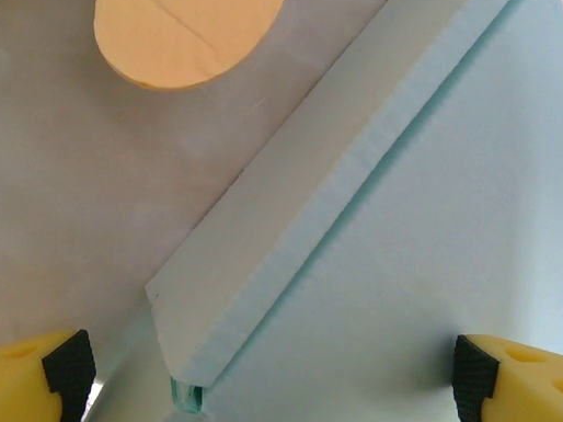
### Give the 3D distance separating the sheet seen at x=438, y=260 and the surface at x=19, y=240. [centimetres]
8.8 cm

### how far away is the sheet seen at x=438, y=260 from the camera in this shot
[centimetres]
9.0 cm

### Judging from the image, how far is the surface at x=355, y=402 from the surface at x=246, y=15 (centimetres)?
7.9 cm

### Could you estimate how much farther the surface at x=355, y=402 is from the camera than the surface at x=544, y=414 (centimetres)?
2.4 cm

